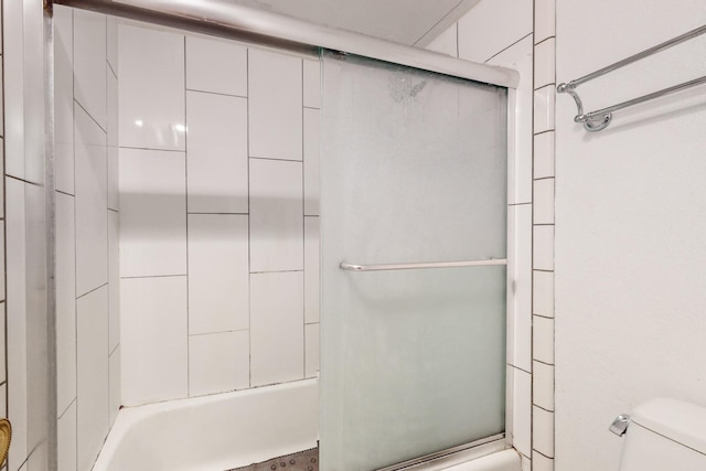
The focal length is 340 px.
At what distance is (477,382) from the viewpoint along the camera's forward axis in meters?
1.12

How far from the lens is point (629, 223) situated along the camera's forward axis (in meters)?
0.82

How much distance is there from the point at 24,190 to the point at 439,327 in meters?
1.06

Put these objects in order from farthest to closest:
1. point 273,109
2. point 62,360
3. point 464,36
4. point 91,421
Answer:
point 273,109 > point 464,36 > point 91,421 > point 62,360

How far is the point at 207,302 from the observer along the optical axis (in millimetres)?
1523

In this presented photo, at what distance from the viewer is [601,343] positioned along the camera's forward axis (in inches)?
34.6

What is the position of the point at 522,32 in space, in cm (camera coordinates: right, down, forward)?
(53, -63, 107)

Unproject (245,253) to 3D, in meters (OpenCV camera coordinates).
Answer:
(-0.50, 0.08, 1.58)

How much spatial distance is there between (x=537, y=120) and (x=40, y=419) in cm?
145

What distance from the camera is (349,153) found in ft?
3.00

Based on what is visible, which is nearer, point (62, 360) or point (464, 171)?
point (62, 360)

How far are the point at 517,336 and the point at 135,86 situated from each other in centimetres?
173

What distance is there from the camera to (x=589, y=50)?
2.95 feet

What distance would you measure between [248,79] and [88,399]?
1.37m

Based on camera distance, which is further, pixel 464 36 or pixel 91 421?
pixel 464 36

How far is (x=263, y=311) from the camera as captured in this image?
63.9 inches

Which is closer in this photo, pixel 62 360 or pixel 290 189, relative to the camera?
pixel 62 360

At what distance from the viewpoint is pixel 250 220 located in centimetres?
159

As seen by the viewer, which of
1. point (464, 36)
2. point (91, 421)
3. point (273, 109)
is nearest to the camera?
point (91, 421)

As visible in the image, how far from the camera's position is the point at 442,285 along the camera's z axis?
1.07m

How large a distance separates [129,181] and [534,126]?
4.97 feet

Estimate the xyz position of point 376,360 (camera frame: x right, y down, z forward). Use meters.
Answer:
(0.07, 0.35, 0.96)

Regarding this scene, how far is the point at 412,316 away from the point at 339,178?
457 millimetres
